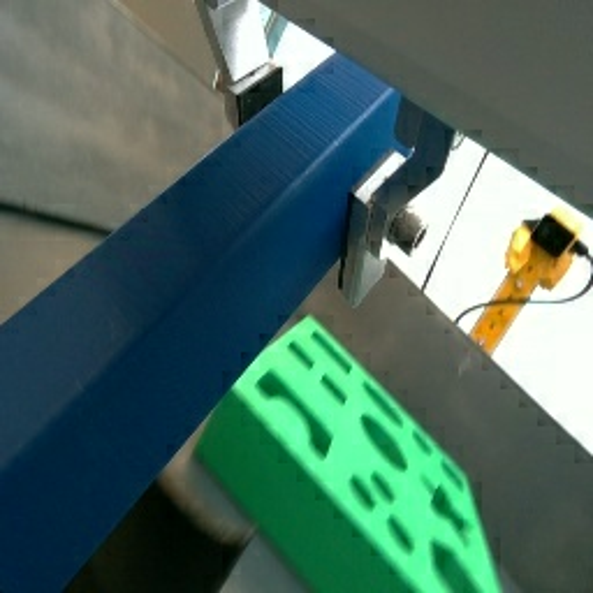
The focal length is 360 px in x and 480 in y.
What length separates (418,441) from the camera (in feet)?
1.335

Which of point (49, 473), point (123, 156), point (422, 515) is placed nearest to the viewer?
point (49, 473)

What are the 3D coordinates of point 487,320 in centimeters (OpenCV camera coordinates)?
(29.6, 2.7, 53.9)

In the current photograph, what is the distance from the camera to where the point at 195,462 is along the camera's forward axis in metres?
0.243

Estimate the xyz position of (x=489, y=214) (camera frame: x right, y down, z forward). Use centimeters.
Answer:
(90.5, -27.9, 162.3)

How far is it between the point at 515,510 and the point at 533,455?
0.186 feet

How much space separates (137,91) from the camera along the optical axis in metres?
0.423

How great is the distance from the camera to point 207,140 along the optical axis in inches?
21.01

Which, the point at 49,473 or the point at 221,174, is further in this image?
the point at 221,174

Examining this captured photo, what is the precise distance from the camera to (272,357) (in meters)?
0.298

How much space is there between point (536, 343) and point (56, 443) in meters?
1.869

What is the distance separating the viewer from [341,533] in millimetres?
221

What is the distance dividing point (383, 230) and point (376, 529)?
170 mm

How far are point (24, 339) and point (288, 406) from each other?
0.193 metres

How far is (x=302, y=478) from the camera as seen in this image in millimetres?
225

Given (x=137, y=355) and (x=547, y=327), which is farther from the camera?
(x=547, y=327)

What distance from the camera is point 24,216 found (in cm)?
30.2

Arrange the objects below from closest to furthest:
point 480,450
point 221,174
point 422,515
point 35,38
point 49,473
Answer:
point 49,473 < point 221,174 < point 422,515 < point 35,38 < point 480,450

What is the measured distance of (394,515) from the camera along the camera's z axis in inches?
9.91

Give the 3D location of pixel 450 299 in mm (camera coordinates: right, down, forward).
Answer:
(752, 12, 1685)

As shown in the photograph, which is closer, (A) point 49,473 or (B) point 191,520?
(A) point 49,473

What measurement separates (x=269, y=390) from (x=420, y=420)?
0.297 metres

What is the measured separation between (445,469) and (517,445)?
0.411ft
